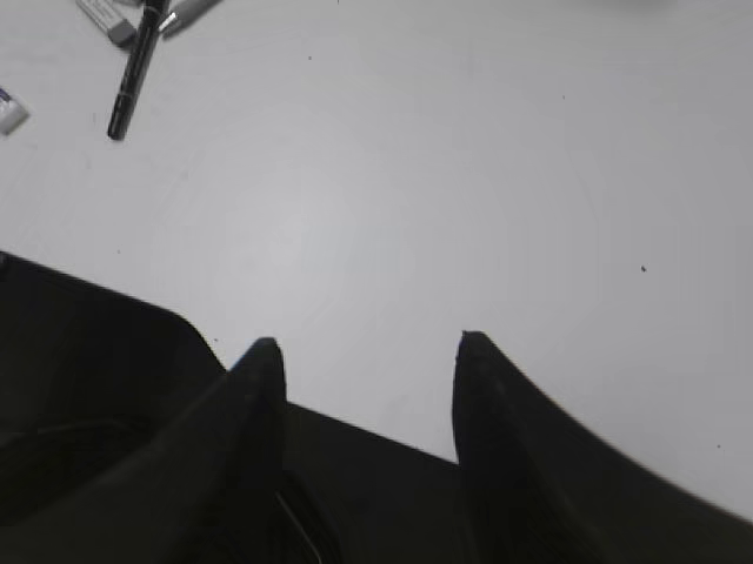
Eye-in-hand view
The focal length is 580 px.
Q1. Which half of the photo could be discarded by mistake without losing the blue-grey pen located at 184,17, right or left?
A1. right

Q2. Would a small pan to the right move the blue-grey pen located at 184,17 closer to the edge of the picture?
A2. yes

